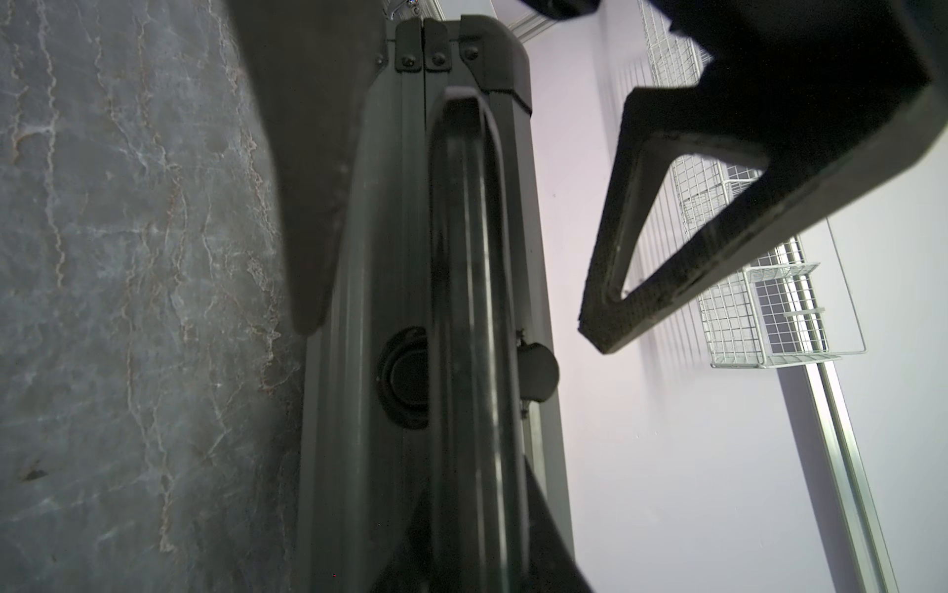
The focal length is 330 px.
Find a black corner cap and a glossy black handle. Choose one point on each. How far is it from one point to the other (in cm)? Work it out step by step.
Black corner cap: pixel (495, 58), depth ≈ 15.0 cm
Glossy black handle: pixel (479, 490), depth ≈ 5.5 cm
Offset across the image ≈ 12.8 cm
Depth offset = 15.0 − 5.5 = 9.5 cm
Distance = √(offset across the image² + depth offset²) = √(12.8² + 9.5²) = 15.9 cm
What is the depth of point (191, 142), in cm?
20.5
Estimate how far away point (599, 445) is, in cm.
57.7
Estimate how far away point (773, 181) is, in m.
0.06
